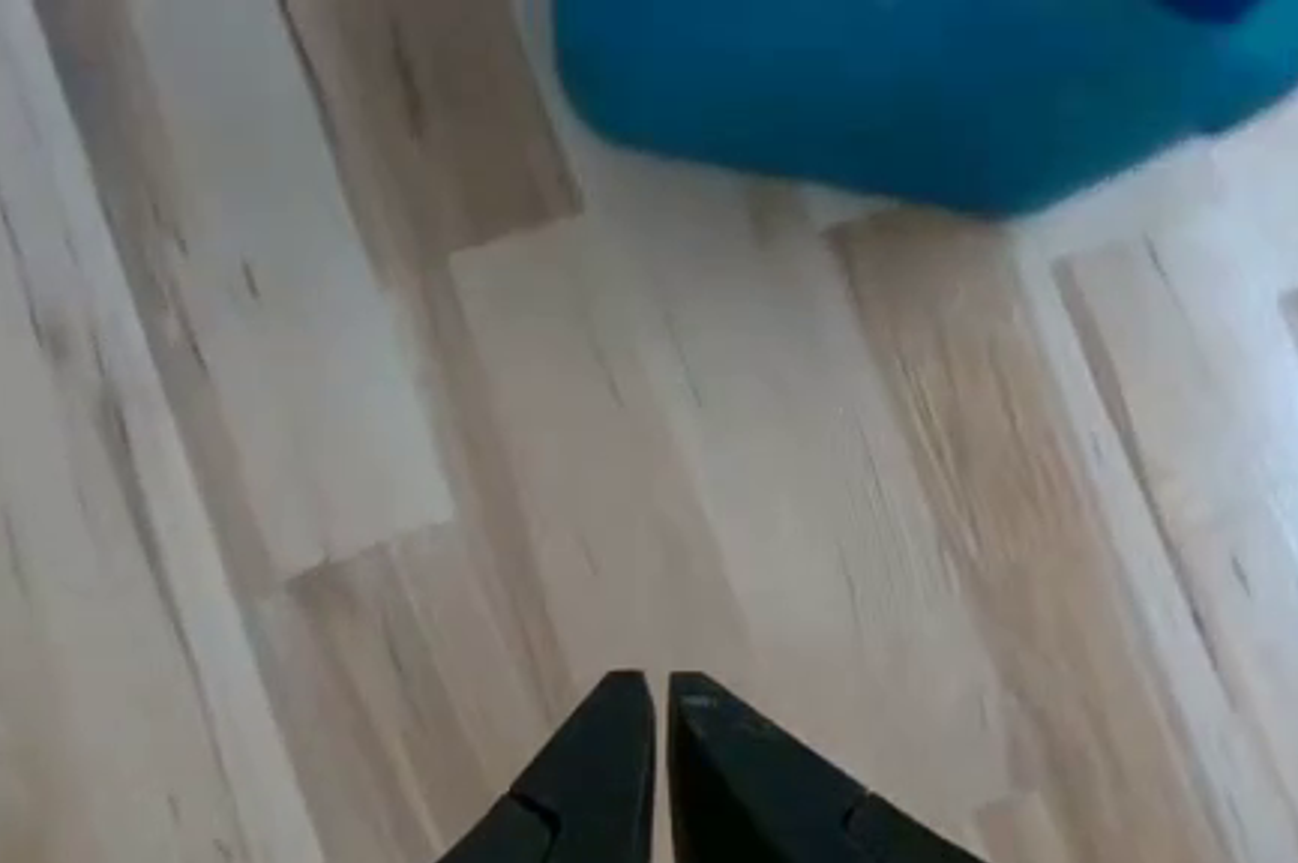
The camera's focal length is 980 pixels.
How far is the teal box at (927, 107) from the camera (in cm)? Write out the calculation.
Real size: about 11.3 cm
Endpoints: (577, 107), (1260, 107)
Apparent size = 1260 - 577 = 683 px
Depth = focal length * real size / apparent size = 980 * 11.3 / 683 = 16.2 cm
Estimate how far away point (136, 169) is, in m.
0.185
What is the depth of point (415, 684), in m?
0.180
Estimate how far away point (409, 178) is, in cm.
19.0
